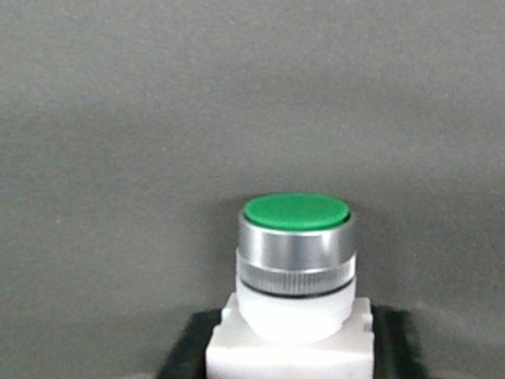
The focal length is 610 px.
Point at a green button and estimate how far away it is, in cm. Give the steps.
Position in the image: (290, 213)
Edges: (244, 212), (350, 212)
Size in the image = 350 - 244 = 106 px
True size ≈ 2.4 cm
Depth = focal length · true size / size in the image = 610 · 2.4 / 106 = 13.8 cm
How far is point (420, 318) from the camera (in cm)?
16.1
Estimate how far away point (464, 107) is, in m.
0.15
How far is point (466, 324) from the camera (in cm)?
16.1
